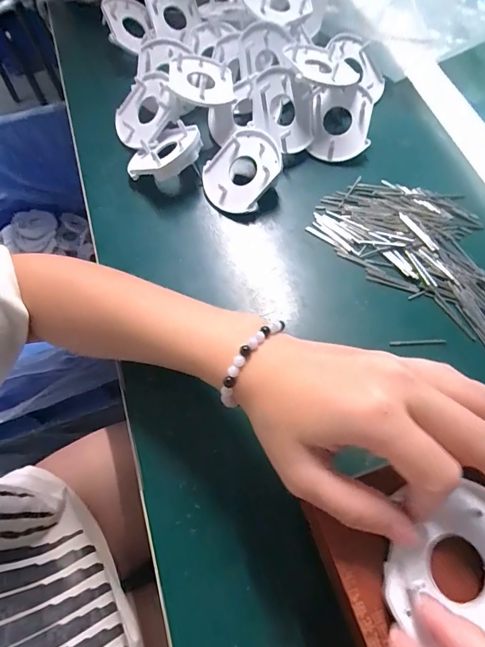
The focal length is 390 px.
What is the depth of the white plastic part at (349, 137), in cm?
36.0
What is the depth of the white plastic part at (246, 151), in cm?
33.5
